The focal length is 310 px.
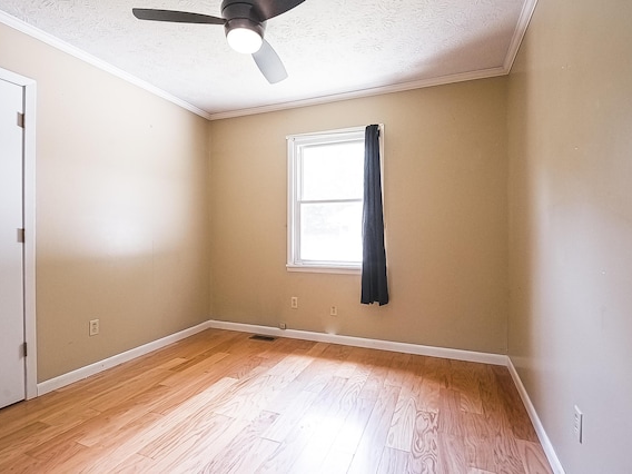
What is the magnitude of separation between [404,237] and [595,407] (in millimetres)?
2025

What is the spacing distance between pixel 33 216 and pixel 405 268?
304cm

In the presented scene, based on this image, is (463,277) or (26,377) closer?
(26,377)

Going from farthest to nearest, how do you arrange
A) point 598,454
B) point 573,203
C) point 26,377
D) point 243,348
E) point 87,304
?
point 243,348
point 87,304
point 26,377
point 573,203
point 598,454

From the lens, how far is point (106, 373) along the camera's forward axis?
2.62 m

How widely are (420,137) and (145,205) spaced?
2.76 m

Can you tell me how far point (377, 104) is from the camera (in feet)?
10.4

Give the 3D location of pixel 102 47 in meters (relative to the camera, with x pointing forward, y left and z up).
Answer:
(2.42, 1.66, 1.48)

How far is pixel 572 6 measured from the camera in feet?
4.48

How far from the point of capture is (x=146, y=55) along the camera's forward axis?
99.8 inches

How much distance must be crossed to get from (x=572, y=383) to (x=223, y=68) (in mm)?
3179

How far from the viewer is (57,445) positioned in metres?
1.71

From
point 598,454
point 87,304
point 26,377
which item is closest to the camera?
point 598,454

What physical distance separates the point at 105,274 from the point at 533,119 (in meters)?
3.41

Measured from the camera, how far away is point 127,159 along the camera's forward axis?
288 cm

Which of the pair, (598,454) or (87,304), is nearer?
(598,454)

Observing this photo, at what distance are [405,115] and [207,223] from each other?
102 inches

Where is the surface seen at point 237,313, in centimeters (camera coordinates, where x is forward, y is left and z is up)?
(380, 96, -93)

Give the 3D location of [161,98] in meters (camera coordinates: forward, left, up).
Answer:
(3.25, 1.61, 1.44)

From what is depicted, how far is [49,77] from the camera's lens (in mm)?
2292

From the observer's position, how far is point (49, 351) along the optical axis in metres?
2.29

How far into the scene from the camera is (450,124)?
293 cm

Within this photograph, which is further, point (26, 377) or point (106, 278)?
point (106, 278)
